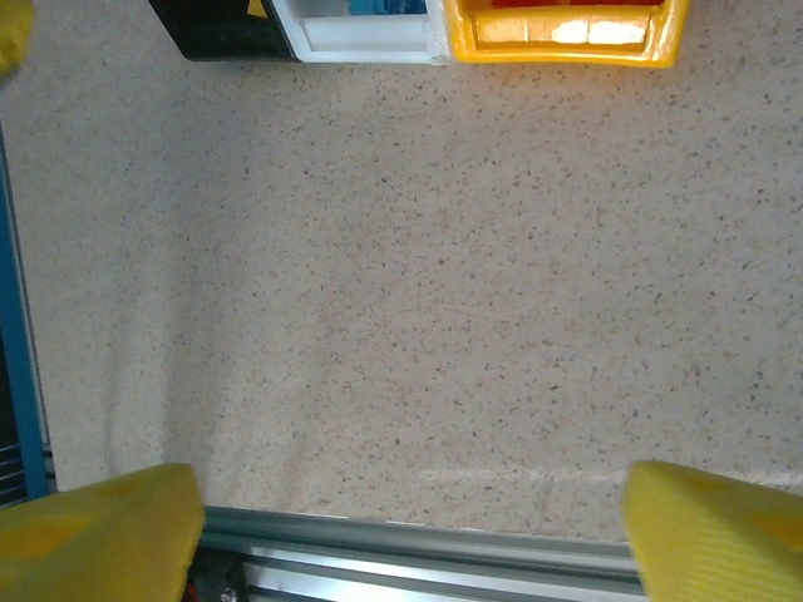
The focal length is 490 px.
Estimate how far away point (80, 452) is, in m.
0.575
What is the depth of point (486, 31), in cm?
27.1
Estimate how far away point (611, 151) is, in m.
0.283
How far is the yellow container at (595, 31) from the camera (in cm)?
25.0
